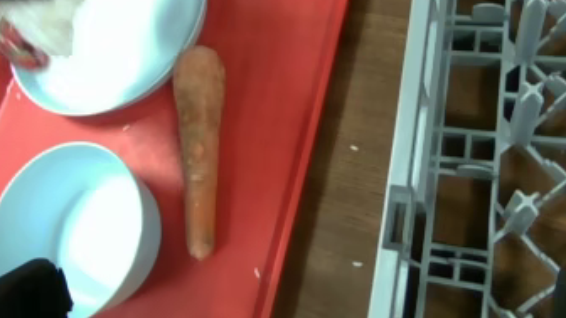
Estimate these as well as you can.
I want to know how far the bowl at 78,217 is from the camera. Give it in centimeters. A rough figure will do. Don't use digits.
Forty centimetres
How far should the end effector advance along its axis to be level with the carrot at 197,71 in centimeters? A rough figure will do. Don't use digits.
Twenty-eight centimetres
